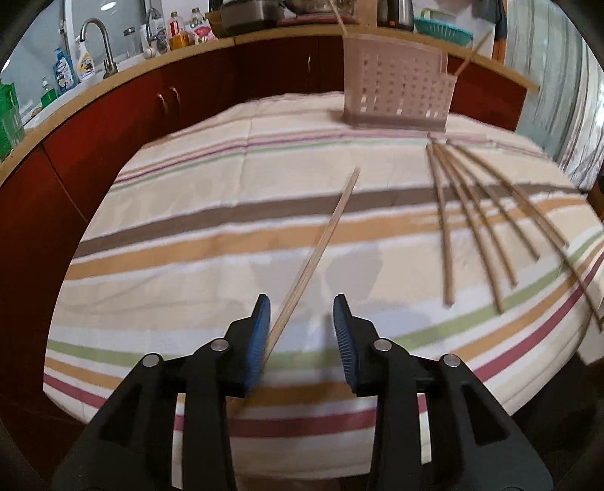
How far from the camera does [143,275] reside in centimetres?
16.8

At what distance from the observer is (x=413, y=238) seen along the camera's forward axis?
0.580 feet

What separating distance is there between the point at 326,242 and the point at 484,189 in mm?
219

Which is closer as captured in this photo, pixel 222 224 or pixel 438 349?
pixel 438 349

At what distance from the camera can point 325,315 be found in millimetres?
143

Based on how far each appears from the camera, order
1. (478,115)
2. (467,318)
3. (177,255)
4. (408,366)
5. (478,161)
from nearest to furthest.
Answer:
(408,366), (467,318), (177,255), (478,161), (478,115)

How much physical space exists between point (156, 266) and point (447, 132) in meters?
0.456

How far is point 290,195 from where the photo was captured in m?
0.217

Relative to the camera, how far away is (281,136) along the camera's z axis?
0.299 m

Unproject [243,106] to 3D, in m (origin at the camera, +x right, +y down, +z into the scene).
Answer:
(-0.135, -0.316, 0.458)

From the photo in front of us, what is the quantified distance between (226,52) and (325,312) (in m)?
0.968

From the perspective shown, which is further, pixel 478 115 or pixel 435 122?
pixel 478 115

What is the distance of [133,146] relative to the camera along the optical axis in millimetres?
476

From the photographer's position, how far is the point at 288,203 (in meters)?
0.209

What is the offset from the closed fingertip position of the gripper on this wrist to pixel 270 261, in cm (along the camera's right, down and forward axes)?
(-2.3, -2.2, 4.1)

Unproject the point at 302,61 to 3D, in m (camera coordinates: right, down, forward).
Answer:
(-0.001, -0.648, 0.641)

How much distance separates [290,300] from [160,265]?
11.8 cm

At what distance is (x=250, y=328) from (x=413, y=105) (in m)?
0.361

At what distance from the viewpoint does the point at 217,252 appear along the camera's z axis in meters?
0.180

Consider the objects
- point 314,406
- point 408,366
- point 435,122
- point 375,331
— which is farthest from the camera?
point 435,122

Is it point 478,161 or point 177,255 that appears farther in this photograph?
point 478,161

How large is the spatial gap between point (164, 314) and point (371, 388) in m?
0.151

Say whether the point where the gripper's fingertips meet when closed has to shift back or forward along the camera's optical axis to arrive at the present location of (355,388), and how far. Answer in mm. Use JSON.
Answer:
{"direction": "back", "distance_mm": 67}

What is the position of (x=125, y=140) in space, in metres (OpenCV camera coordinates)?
(-0.477, -0.279, 0.448)

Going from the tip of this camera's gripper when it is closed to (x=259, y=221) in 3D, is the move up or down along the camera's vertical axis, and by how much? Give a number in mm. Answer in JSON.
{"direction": "up", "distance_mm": 54}

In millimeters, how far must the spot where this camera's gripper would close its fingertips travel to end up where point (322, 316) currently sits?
21

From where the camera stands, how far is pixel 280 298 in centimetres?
15.2
